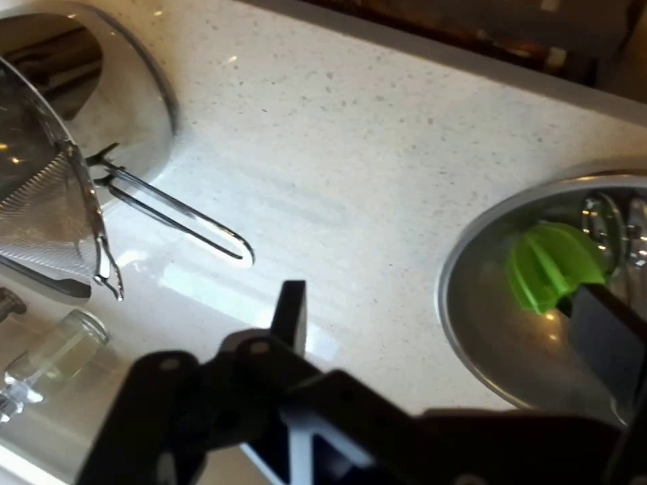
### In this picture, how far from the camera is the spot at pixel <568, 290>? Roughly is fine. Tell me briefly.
The camera is separated from the spot at pixel <568, 290> by 29 cm.

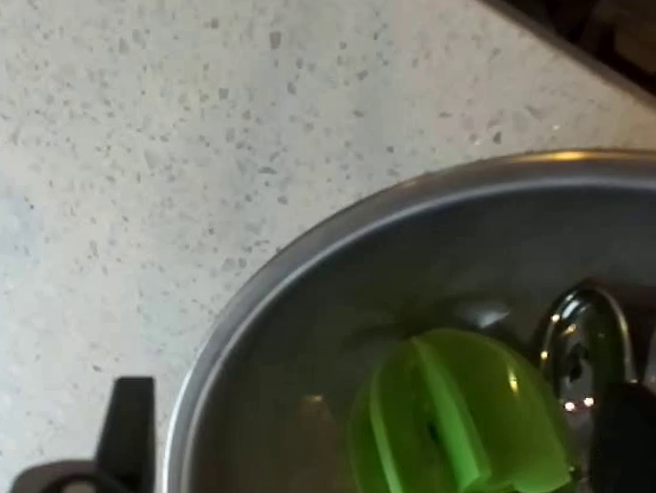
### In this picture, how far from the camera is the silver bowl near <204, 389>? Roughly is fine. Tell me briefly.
The camera is separated from the silver bowl near <204, 389> by 21 cm.

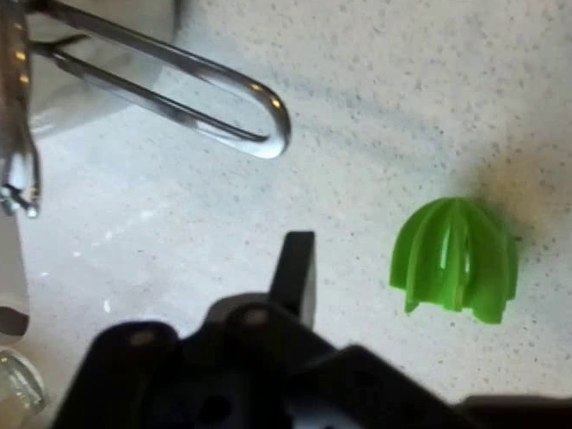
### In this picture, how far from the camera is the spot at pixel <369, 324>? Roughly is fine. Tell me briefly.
The camera is separated from the spot at pixel <369, 324> by 37 cm.

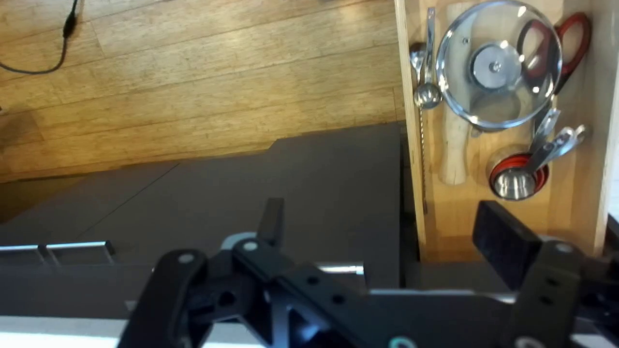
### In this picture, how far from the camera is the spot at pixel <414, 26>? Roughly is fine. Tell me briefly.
The camera is separated from the spot at pixel <414, 26> by 51 cm.

